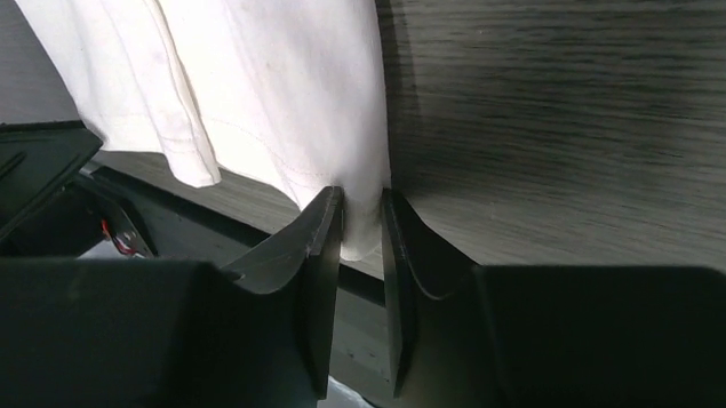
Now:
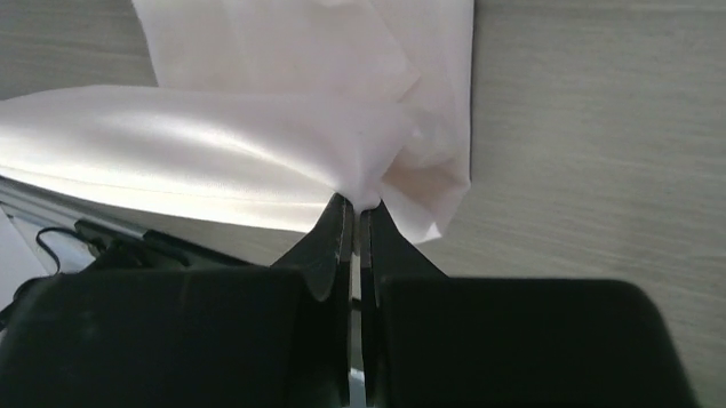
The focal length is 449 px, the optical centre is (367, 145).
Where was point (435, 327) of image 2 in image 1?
on the gripper
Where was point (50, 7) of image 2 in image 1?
out of view
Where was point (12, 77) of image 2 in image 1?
out of view
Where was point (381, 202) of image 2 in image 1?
on the gripper
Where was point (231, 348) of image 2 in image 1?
on the gripper
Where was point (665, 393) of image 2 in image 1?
on the gripper
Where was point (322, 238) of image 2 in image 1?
on the gripper
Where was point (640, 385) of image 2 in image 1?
on the gripper
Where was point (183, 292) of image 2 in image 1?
on the gripper
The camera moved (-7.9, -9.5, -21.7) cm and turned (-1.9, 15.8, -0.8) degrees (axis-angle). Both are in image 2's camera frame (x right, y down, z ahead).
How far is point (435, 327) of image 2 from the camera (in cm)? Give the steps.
Match in image 1: it moves with the camera, so can't triangulate
Depth by eye ≈ 3.1 cm
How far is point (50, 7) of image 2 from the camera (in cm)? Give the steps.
Match in image 1: out of view, so can't triangulate
Depth by eye ≈ 37.7 cm
